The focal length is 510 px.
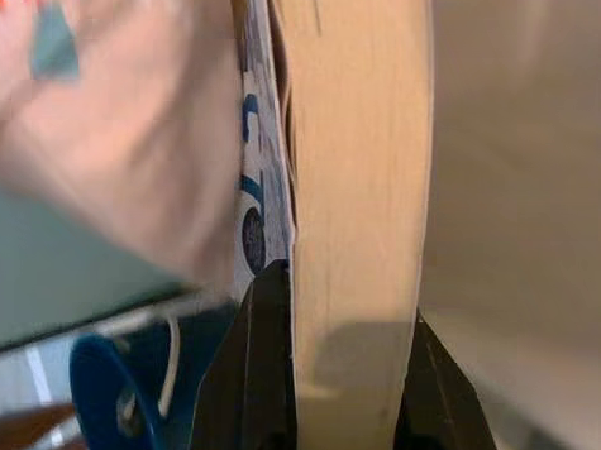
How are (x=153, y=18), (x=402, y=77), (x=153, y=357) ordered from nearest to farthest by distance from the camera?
(x=402, y=77) → (x=153, y=18) → (x=153, y=357)

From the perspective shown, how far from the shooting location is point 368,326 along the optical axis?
0.064 metres

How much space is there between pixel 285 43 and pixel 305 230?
0.022 metres

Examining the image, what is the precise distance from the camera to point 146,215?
26.6cm

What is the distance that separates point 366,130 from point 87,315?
3.057 ft

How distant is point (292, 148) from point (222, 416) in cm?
3.5

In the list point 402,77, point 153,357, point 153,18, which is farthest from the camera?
point 153,357

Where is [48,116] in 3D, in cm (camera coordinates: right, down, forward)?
(-12.2, -5.3, 24.1)

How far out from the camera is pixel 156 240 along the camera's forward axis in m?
0.274

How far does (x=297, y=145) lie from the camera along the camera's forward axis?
0.200 feet

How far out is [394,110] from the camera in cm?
6.2

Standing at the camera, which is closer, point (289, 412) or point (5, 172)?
point (289, 412)

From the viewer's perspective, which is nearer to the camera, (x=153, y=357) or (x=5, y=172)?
(x=5, y=172)

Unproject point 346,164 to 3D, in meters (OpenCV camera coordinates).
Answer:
(0.005, -0.007, 0.063)

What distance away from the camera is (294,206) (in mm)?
65

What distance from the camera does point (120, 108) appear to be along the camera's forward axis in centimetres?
23.9

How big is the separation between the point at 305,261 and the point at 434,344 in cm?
2.9

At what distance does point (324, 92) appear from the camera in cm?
6.1

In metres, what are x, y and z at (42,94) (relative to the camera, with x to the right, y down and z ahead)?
(-0.123, -0.062, 0.236)

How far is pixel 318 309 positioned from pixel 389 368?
0.012 m

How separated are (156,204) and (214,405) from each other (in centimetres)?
21.4

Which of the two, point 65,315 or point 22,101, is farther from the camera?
point 65,315

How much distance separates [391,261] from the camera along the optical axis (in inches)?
2.50
